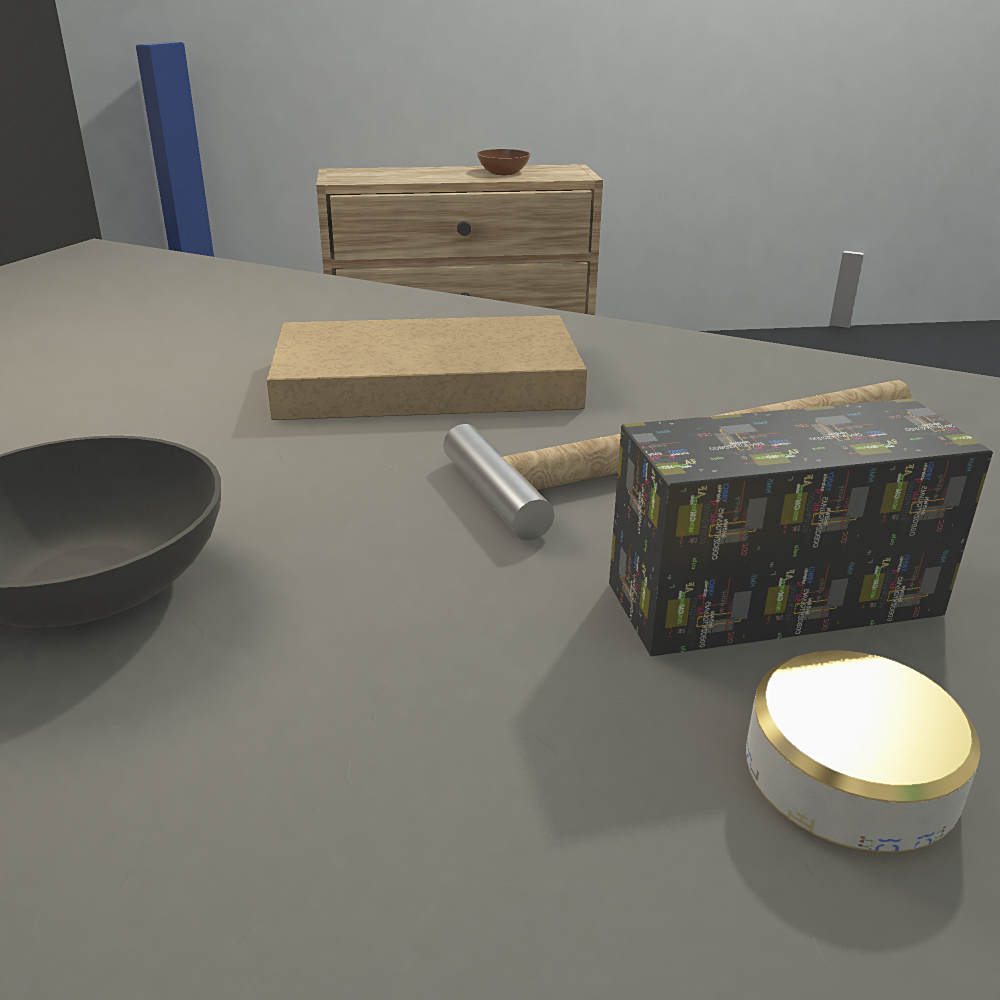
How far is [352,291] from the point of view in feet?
3.161

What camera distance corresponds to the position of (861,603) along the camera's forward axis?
1.553 feet

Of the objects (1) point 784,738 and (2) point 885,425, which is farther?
(2) point 885,425

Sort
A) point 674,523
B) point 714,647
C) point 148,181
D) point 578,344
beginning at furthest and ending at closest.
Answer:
1. point 148,181
2. point 578,344
3. point 714,647
4. point 674,523

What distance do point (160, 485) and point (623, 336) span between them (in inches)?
17.88

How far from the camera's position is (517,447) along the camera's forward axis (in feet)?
2.157

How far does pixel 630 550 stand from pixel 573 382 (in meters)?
0.256

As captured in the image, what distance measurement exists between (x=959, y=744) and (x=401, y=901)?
21.7 centimetres

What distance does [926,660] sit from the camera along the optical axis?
460 millimetres

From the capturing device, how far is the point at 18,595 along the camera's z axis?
42.3cm

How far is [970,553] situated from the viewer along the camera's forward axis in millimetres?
544

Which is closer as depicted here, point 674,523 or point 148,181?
point 674,523

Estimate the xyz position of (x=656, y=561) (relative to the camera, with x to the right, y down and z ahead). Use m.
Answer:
(0.072, 0.028, 0.438)

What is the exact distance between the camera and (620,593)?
49.5cm

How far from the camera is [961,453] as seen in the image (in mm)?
441

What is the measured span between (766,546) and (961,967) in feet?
0.608

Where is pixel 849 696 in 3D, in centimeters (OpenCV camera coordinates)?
(14.1, 7.9, 38.5)
